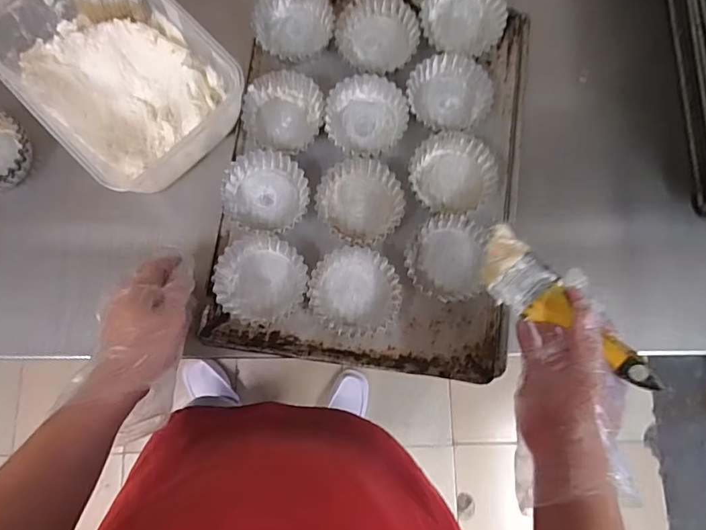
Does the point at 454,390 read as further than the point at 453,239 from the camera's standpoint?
Yes

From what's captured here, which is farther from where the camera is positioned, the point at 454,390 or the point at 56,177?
the point at 454,390

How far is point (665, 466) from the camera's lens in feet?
4.363

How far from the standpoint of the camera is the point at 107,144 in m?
0.572

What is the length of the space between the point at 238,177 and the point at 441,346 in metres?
0.305

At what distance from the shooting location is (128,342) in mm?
413

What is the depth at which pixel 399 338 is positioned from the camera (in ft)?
1.734

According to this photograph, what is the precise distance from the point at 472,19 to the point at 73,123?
0.501 metres

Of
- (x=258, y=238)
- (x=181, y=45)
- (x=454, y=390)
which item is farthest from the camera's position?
(x=454, y=390)

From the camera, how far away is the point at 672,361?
4.516ft

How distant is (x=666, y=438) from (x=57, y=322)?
4.980 feet

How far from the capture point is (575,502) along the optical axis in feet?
1.226

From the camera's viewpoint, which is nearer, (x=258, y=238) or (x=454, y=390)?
(x=258, y=238)

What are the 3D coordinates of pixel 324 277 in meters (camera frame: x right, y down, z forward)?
(-0.032, 0.015, 0.542)

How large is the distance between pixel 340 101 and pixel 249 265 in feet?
0.753

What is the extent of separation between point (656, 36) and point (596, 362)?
52.8 cm

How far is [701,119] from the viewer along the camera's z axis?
22.52 inches

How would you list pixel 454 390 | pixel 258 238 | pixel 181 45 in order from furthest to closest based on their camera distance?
pixel 454 390 → pixel 181 45 → pixel 258 238

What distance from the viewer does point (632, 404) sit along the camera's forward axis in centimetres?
134.4

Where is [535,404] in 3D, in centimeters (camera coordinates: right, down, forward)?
(15.9, 12.1, 41.5)

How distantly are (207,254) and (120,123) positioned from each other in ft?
0.635

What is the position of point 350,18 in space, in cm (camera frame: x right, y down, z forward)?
(-0.3, -31.3, 60.3)

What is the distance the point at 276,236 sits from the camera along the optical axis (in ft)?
1.729
